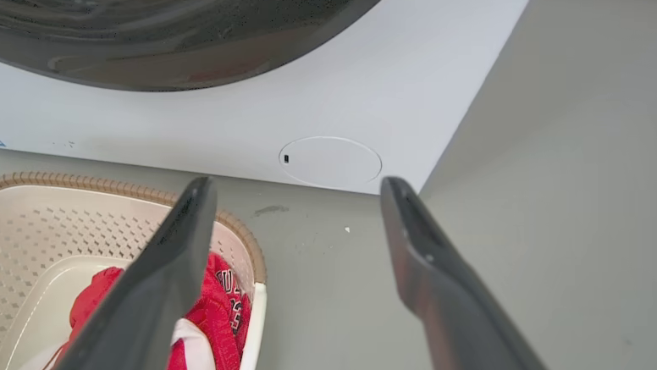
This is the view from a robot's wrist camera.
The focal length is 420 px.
Q1. Could you figure out which of the point at [348, 275] and the point at [150, 74] is farther away? Use a full sentence.
A1. In terms of distance to the camera, between the point at [348, 275] and the point at [150, 74] the larger belongs to the point at [348, 275].

Q2. Tell me how far into the scene the point at [361, 13] sits, measured from the camera. Use a full sentence.
A2. The distance between the camera and the point at [361, 13] comes out to 237mm.

Q3. i need the depth for the point at [392, 310]
Use a full sentence.
A3. The image puts the point at [392, 310] at a depth of 494mm.

Q4. From the camera, how far is the point at [576, 47]? Use a full sentence.
A4. The estimated depth of the point at [576, 47] from the camera is 738mm.

